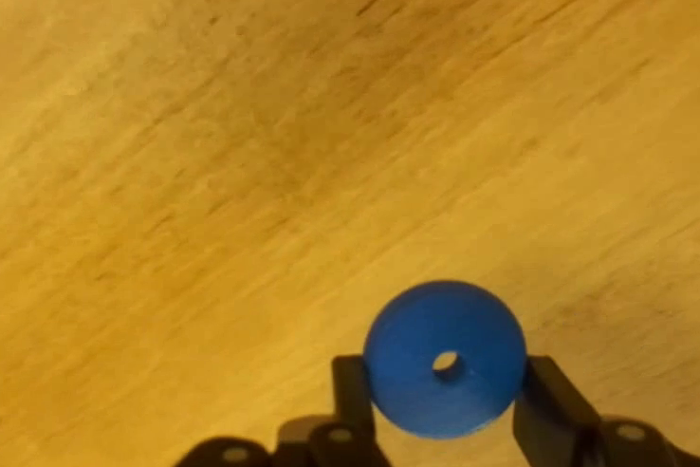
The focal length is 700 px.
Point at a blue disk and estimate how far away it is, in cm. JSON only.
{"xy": [445, 316], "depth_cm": 16.1}
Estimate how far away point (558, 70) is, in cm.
20.9
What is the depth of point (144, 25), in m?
0.209
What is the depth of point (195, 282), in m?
0.238
